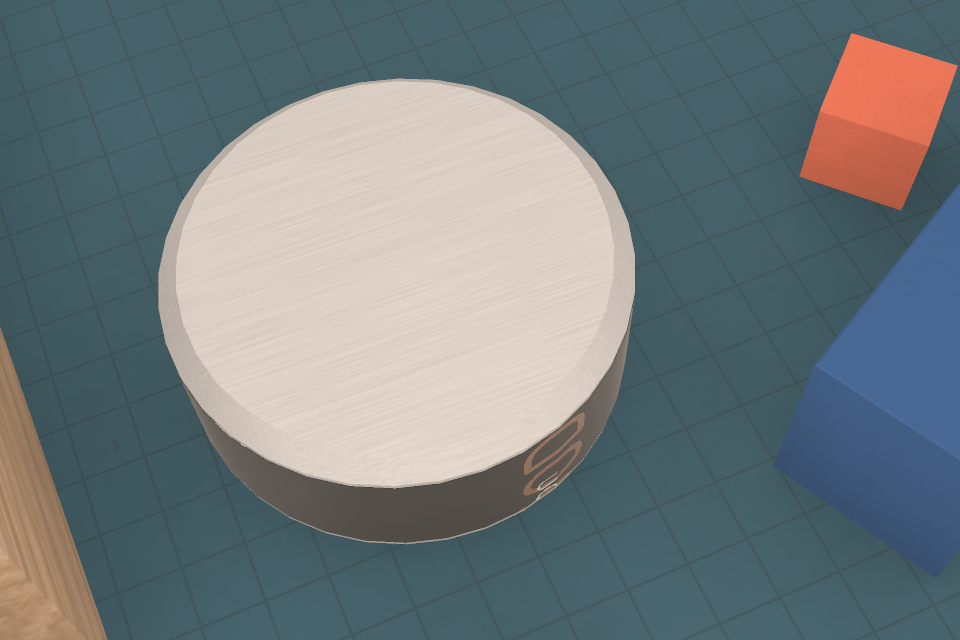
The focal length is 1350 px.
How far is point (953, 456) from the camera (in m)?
0.21
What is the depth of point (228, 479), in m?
0.26
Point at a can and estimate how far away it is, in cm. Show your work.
Pixel: (400, 308)
Endpoints: (159, 311), (632, 311)
Size in pixels = 632 - 159 = 473 px
True size: about 8.2 cm
Distance from the camera = focal length * true size / size in pixels = 1350 * 8.2 / 473 = 23.4 cm
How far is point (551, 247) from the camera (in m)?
0.24
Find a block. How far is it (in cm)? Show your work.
Pixel: (877, 121)
Endpoints: (851, 193), (902, 49)
Size in pixels = sqrt((902 - 851)^2 + (193 - 49)^2) = 153 px
True size: about 3.1 cm
Distance from the camera = focal length * true size / size in pixels = 1350 * 3.1 / 153 = 27.4 cm
